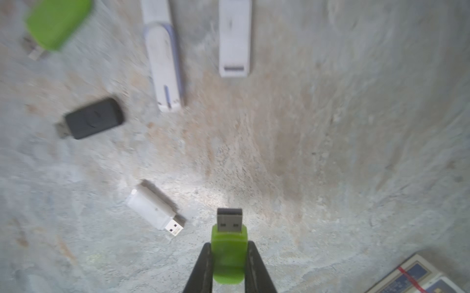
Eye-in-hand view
The displacement from the fingertips to the slim green usb drive seen at (54, 18) in the end-effector frame is 112 mm left, 114 mm up and 67 mm forward.
The alignment correction needed for the small green usb cover seen at (229, 239) in the gripper's frame is 0 mm right and 16 mm up.
The estimated depth of the small green usb cover seen at (229, 239) from the camera is 82 mm.
